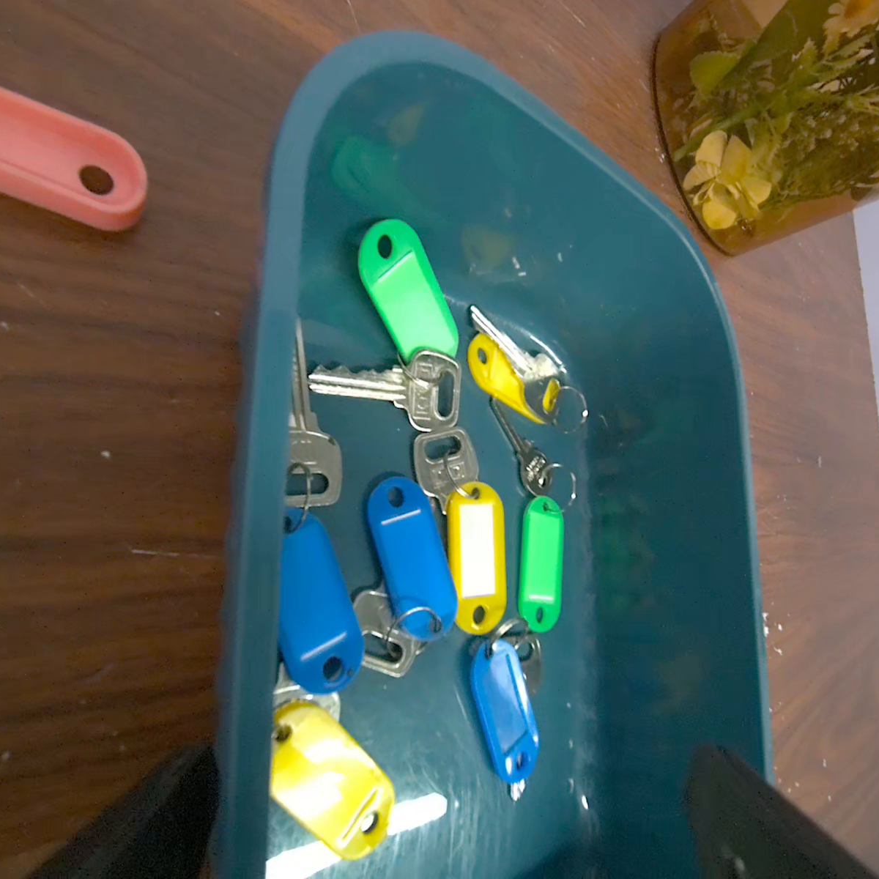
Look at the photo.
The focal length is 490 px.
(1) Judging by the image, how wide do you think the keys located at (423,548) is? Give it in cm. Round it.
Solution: about 2 centimetres
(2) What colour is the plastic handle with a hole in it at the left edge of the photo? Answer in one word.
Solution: Pink
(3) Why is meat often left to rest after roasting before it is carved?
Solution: Resting helps the meat hold on to its juices when it is cut.
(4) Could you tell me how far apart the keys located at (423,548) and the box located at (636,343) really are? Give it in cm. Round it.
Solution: about 11 centimetres
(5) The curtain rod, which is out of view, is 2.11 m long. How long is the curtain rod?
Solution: 2.11 m
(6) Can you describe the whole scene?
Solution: A deep container sits on a wooden surface and holds several metal keys with colourful plastic tags. Part of a plastic handle lies to the left, and a see-through container with flowers stands at the top right. Dark, blurry gripper fingers show at the bottom corners.
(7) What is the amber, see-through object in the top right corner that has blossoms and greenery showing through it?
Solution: It is a glass-like container with flowers and leaves.
